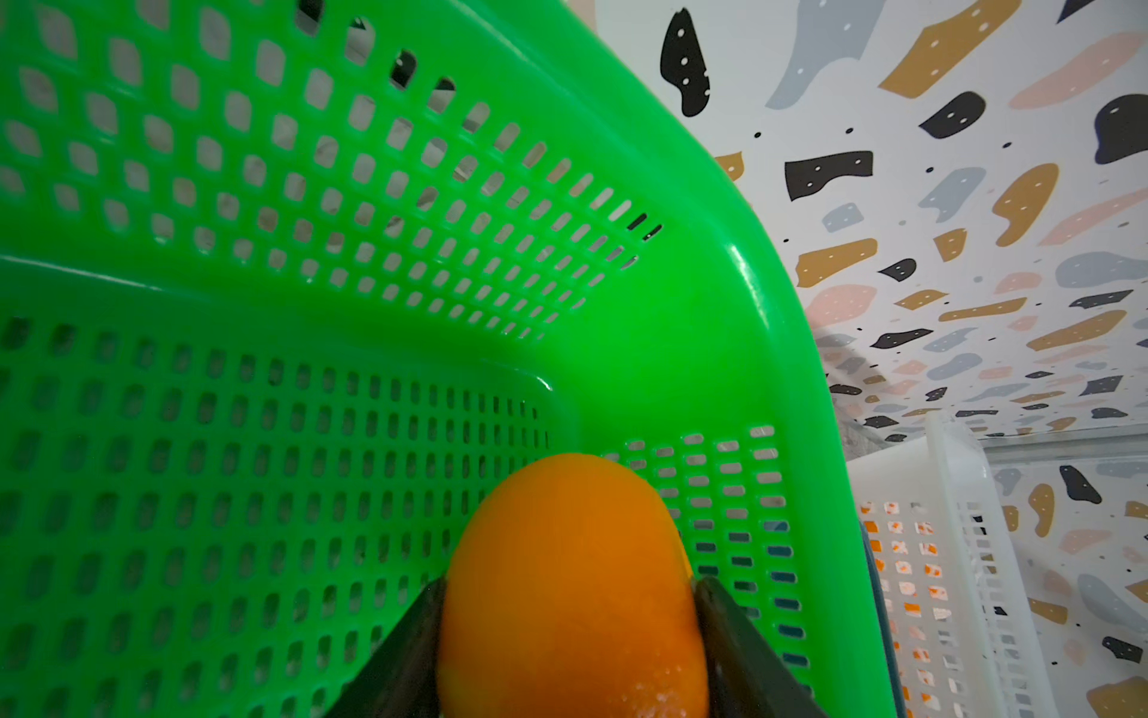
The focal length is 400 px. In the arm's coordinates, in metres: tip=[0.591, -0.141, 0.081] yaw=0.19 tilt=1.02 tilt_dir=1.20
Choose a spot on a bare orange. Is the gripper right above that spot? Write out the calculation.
Bare orange: at (572, 584)
Going straight down, the gripper lands at: (567, 601)
Gap right in the image ≈ -0.013 m
Gap up in the image ≈ 0.006 m
Image right, in the arm's axes = (cos(yaw), sin(yaw)) = (cos(0.19), sin(0.19)) = (0.982, 0.189)
Image up, in the arm's axes = (-sin(yaw), cos(yaw)) = (-0.189, 0.982)
Move = gap right × image right + gap up × image up = -0.013 × (0.982, 0.189) + 0.006 × (-0.189, 0.982) = (-0.014, 0.003) m
Goal = tip + move = (0.591, -0.141) + (-0.014, 0.003) = (0.577, -0.138) m
Distance to move = √((-0.014)² + 0.003²) = 0.014 m
Lined up (within 0.02 m)? 0.014 < 0.02, so yes
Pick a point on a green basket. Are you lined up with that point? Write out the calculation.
Green basket: at (716, 324)
Going straight down, the gripper lands at: (567, 601)
Gap right in the image ≈ 0.038 m
Gap up in the image ≈ 0.069 m
Image right, in the arm's axes = (cos(yaw), sin(yaw)) = (cos(0.19), sin(0.19)) = (0.982, 0.189)
Image up, in the arm's axes = (-sin(yaw), cos(yaw)) = (-0.189, 0.982)
Move = gap right × image right + gap up × image up = 0.038 × (0.982, 0.189) + 0.069 × (-0.189, 0.982) = (0.024, 0.075) m
Goal = tip + move = (0.591, -0.141) + (0.024, 0.075) = (0.615, -0.066) m
Distance to move = √(0.024² + 0.075²) = 0.079 m
Lined up (within 0.02 m)? 0.079 ≥ 0.02, so no
